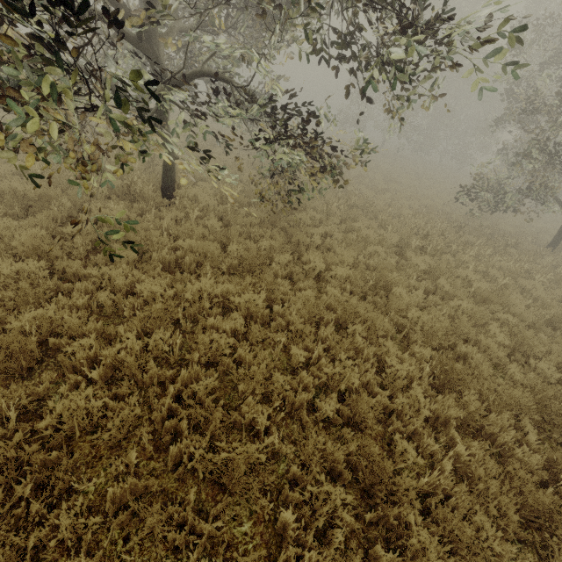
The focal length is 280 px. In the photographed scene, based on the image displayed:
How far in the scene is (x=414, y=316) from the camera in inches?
243

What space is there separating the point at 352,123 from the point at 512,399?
3447cm

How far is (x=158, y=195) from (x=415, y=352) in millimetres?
7615

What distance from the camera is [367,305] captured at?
6016mm

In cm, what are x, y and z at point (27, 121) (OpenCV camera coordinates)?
(-247, -155, 274)

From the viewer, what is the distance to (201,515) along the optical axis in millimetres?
2926

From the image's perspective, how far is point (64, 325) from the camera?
3.99m

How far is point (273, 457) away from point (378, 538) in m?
1.40

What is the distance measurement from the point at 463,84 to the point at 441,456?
112 feet

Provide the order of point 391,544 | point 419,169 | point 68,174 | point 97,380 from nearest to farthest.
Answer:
point 391,544
point 97,380
point 68,174
point 419,169

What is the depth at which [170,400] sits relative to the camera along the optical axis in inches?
137

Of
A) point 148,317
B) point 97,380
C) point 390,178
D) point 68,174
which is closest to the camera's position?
point 97,380

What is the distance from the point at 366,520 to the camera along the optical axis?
3043 millimetres

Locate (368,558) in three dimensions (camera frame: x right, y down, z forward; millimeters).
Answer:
(916, 2904, 2945)

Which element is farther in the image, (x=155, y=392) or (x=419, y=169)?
(x=419, y=169)

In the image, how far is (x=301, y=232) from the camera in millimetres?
8562

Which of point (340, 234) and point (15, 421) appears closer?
point (15, 421)

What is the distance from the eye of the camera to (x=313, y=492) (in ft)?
9.92

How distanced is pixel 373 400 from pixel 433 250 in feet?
22.8

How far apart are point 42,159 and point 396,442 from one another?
5.26 meters

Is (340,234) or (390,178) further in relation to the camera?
(390,178)

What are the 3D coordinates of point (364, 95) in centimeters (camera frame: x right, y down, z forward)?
(167, -370, 561)

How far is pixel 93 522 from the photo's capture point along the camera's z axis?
8.27ft
